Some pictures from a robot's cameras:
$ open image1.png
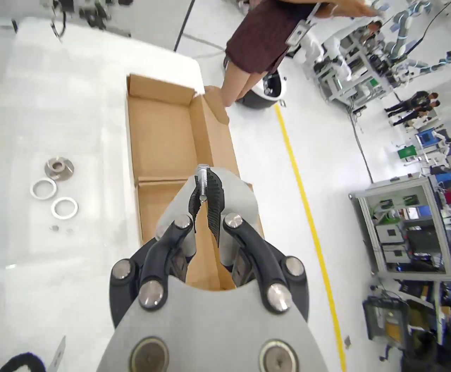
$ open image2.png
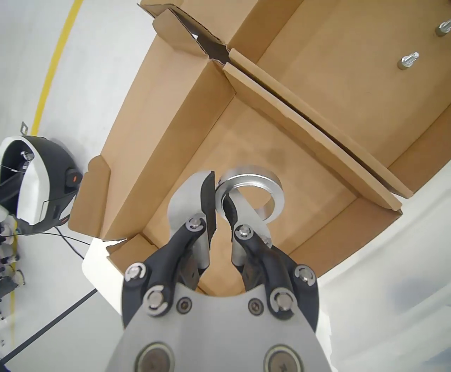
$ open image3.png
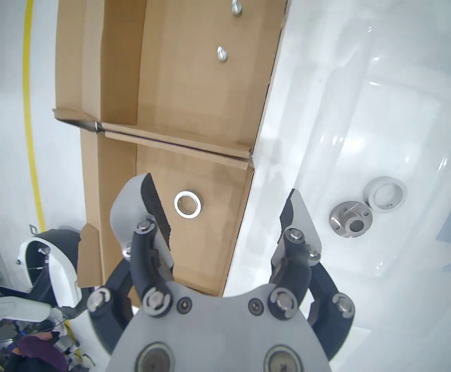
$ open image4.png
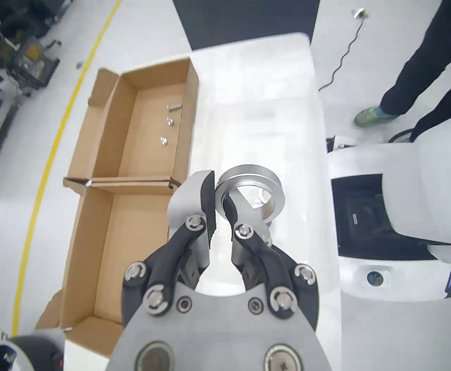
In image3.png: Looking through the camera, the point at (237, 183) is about 0.27 metres away.
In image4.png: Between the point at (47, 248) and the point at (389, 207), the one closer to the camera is the point at (389, 207).
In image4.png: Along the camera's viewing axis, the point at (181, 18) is 0.88 metres out.
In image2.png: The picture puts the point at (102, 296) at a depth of 0.61 metres.
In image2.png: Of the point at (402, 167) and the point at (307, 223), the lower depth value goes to the point at (402, 167).
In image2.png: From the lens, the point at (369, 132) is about 0.18 metres away.
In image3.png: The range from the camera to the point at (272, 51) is 0.21 metres.
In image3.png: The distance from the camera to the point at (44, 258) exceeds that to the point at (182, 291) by 1.17 metres.
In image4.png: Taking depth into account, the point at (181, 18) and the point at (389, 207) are 1.26 metres apart.
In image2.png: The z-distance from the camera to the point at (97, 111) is 1.14 metres.
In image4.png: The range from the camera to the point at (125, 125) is 0.47 metres.
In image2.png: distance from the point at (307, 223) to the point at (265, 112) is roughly 0.15 metres
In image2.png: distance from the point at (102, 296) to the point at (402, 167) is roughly 0.89 metres
